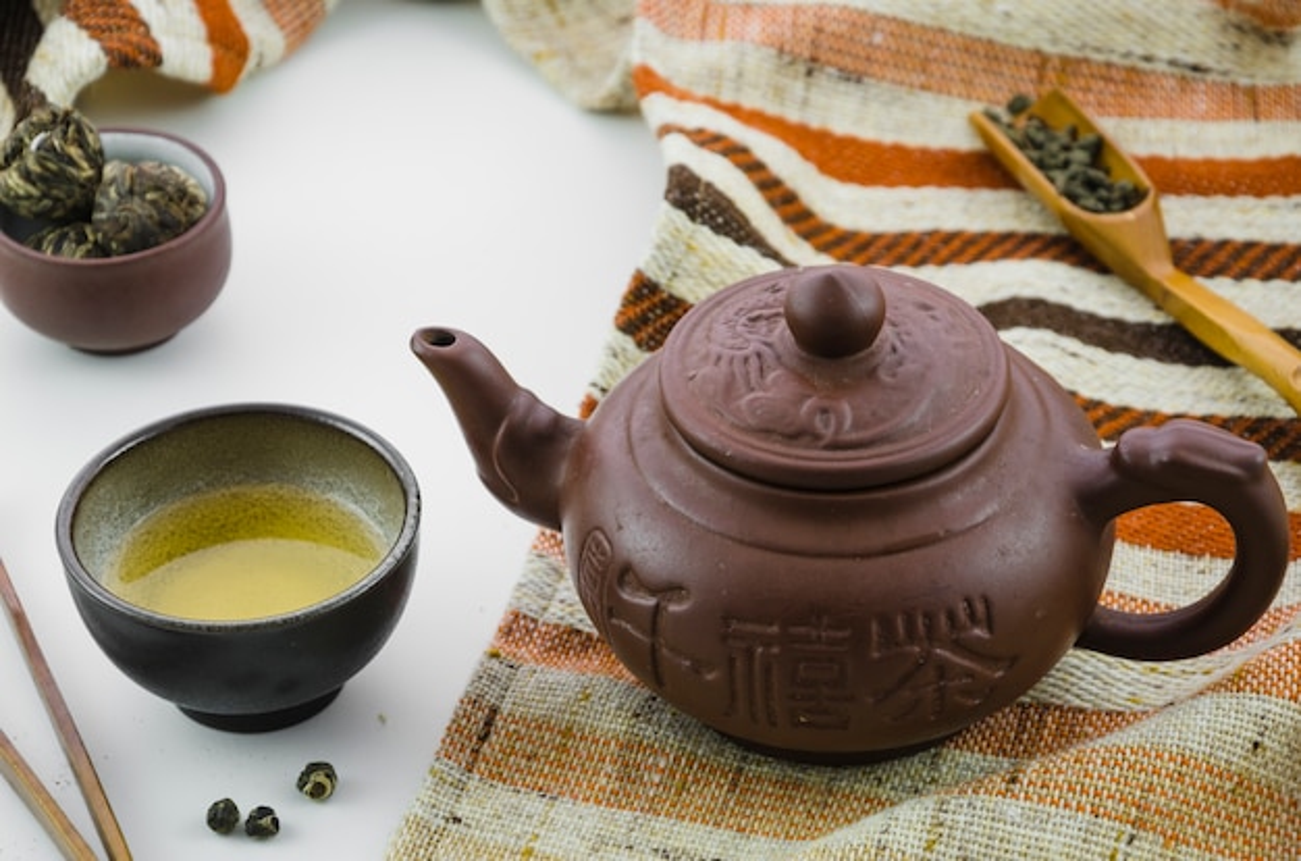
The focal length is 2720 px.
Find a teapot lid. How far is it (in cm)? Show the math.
Location: (834, 377)
Edge pixels: (659, 377), (1004, 377)
Size in pixels = 1004 - 659 = 345 px
Physical size ≈ 7.0 cm
Depth = focal length · physical size / size in pixels = 2720 · 7.0 / 345 = 55.2 cm
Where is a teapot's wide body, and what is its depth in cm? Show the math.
Location: (836, 577)
Edge pixels: (574, 572), (1102, 581)
Size in pixels = √((1102 - 574)² + (581 - 572)²) = 528 px
Physical size ≈ 10.7 cm
Depth = focal length · physical size / size in pixels = 2720 · 10.7 / 528 = 55.1 cm
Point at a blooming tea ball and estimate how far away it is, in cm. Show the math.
Location: (144, 204)
Edge pixels: (92, 219), (202, 190)
Size in pixels = √((202 - 92)² + (219 - 190)²) = 114 px
Physical size ≈ 2.9 cm
Depth = focal length · physical size / size in pixels = 2720 · 2.9 / 114 = 69.2 cm
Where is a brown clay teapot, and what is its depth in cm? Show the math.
Location: (855, 510)
Edge pixels: (474, 454), (1279, 566)
Size in pixels = √((1279 - 474)² + (566 - 454)²) = 813 px
Physical size ≈ 16.5 cm
Depth = focal length · physical size / size in pixels = 2720 · 16.5 / 813 = 55.2 cm
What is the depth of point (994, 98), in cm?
82.4
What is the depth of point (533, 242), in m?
0.777
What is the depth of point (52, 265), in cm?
68.0
